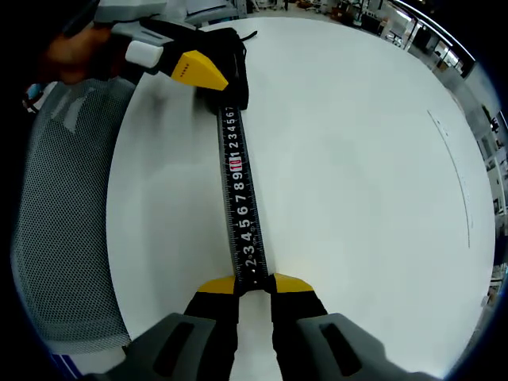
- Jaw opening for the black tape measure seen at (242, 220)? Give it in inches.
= 0.9
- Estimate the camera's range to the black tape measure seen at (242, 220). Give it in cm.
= 12.1
